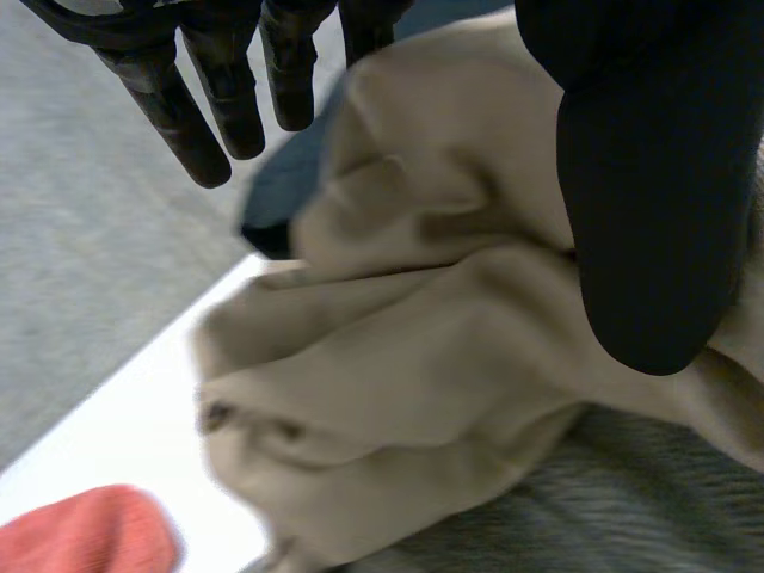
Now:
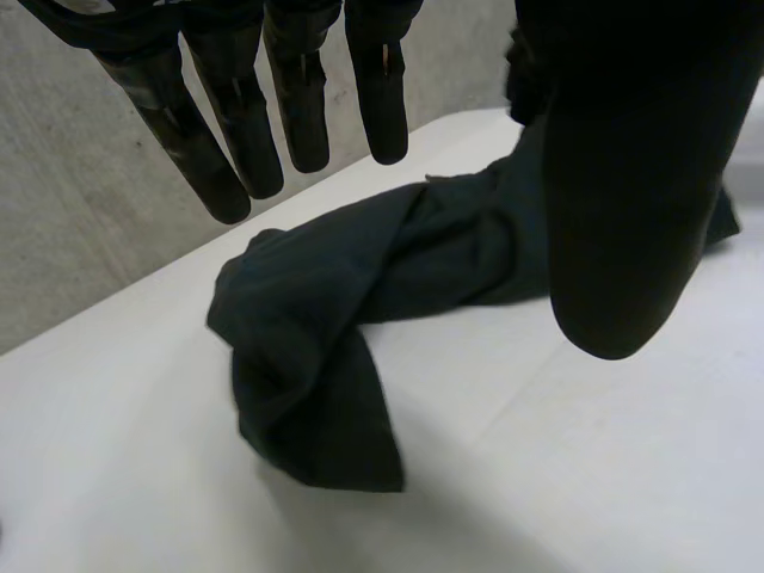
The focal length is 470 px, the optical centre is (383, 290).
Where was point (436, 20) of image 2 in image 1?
out of view
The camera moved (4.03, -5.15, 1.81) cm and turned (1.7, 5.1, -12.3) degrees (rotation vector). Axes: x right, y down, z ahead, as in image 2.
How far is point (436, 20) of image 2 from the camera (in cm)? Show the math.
In image 1: out of view, so can't triangulate
Depth ~ 85.3 cm
